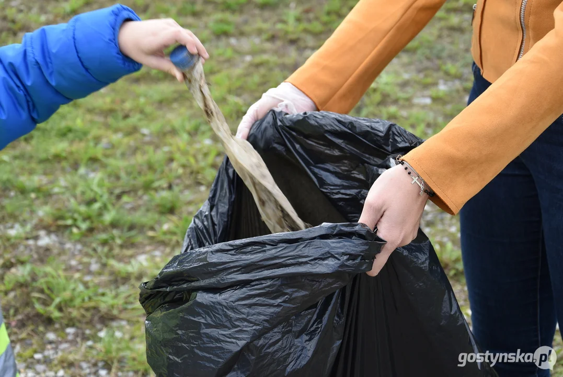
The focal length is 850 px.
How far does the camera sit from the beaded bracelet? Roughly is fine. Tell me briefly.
The beaded bracelet sits 1034 millimeters from the camera.
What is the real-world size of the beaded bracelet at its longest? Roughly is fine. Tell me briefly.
The maximum extent of the beaded bracelet is roughly 65 millimeters.
